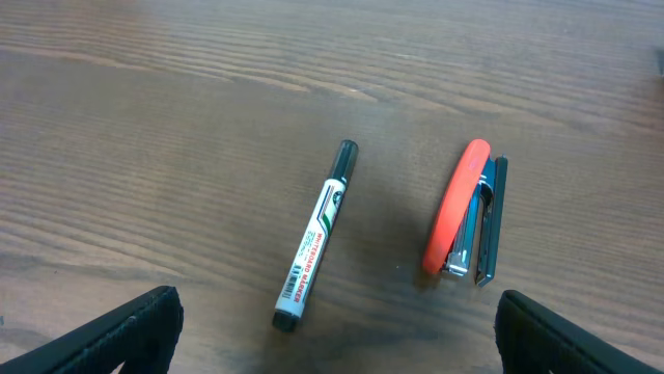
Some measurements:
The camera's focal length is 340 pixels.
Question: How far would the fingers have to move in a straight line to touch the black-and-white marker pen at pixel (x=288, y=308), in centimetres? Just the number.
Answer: 9.9

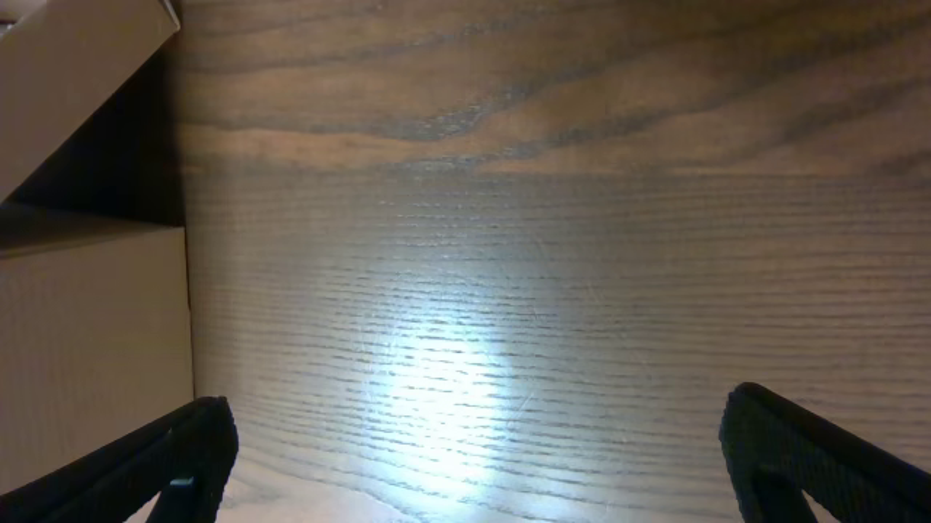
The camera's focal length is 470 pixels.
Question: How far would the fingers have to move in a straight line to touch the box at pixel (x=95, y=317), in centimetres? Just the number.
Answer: 19.4

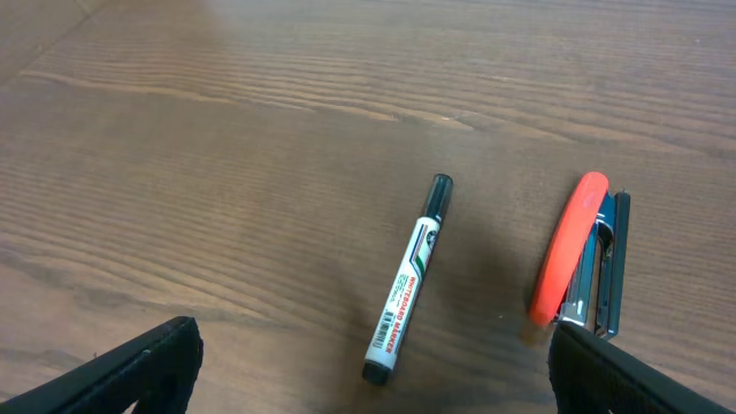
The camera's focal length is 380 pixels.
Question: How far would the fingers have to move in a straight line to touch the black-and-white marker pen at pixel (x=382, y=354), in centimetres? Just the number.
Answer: 10.4

